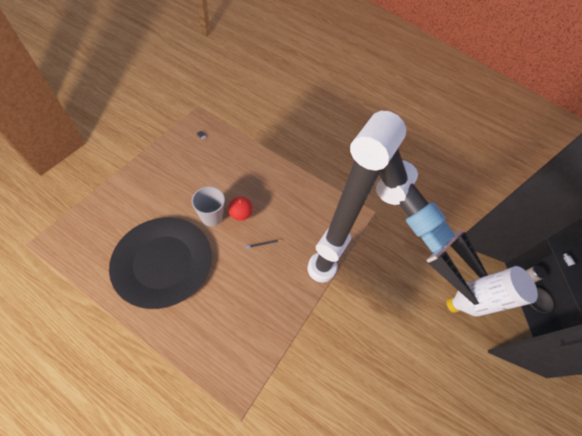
The camera sees the point at column 480, row 281 at a depth of 24.8 in.
Between the plate seen at column 160, row 263 and the bottle seen at column 497, row 293, the one that lies farther from the camera is the plate.
The camera depth at the point at column 143, row 284 is 35.6 in.
Of the pair the cup seen at column 209, row 204 and the point at column 348, row 126, the one farther out is the point at column 348, row 126.
